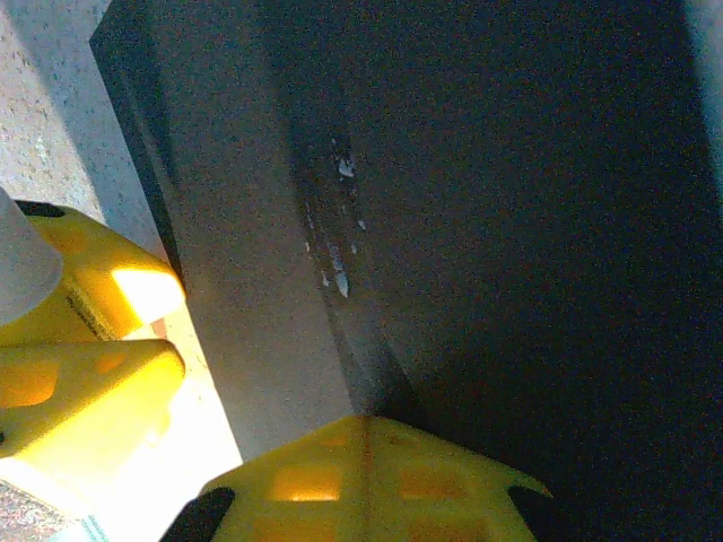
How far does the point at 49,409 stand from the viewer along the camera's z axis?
3.28 inches

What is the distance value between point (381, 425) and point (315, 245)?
3.7 cm

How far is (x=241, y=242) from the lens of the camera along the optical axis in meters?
0.104

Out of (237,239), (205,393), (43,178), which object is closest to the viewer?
(237,239)

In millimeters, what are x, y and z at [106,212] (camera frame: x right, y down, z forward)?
(-87, -21, 149)

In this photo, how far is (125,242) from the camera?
123 millimetres

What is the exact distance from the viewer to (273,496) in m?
0.065

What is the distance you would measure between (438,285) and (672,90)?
39mm

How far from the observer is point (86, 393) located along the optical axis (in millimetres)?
88

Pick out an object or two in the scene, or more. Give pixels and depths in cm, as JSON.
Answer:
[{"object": "envelope", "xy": [510, 225], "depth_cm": 6.1}]

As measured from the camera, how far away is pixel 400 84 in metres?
0.066

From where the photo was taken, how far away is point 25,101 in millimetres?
166

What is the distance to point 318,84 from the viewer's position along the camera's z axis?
0.075 m

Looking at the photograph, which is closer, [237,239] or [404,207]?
[404,207]

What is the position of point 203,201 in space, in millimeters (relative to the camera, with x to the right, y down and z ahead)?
(-39, -18, 109)

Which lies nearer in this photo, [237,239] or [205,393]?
[237,239]

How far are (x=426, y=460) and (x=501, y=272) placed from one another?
33 millimetres

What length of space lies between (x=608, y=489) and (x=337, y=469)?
0.040m
